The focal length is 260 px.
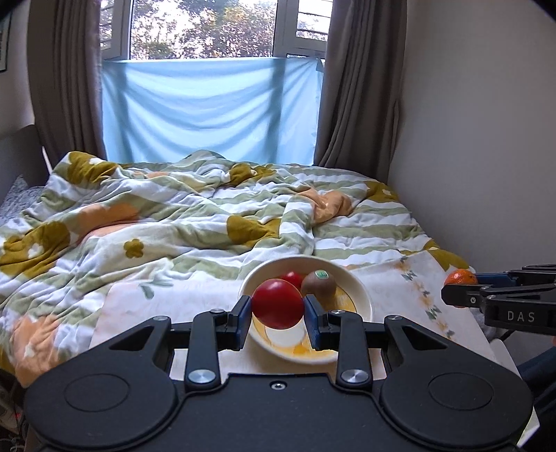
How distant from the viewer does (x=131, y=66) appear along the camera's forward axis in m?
0.999

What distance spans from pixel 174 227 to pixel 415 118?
1183 mm

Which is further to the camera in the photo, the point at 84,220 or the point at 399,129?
the point at 399,129

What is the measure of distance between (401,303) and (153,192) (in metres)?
0.824

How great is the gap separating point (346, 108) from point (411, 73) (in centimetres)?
41.7

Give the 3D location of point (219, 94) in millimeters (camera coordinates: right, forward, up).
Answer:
(-322, 1220, 807)

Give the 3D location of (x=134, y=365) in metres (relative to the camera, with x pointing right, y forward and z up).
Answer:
(-0.041, 0.060, -0.035)

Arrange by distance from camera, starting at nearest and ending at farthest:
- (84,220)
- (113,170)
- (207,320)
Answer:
(207,320), (84,220), (113,170)

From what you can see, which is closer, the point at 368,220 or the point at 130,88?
the point at 368,220

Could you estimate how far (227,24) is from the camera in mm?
998

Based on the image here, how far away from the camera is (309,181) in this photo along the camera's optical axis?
113.9 cm

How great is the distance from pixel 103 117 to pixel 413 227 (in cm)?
164.6

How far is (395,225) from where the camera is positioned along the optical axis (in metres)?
0.898

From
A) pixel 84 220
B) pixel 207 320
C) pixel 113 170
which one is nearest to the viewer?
pixel 207 320

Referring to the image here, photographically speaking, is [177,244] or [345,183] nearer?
[177,244]

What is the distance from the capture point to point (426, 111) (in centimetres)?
96.0

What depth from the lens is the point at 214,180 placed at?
1.042m

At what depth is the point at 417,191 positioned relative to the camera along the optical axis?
112.2cm

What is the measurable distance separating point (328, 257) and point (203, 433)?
73.0 centimetres

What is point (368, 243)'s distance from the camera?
32.42 inches

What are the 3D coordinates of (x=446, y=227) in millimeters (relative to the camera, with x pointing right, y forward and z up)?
(719, 943, 66)

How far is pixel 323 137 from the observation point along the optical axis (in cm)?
134.8

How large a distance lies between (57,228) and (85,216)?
12.1cm
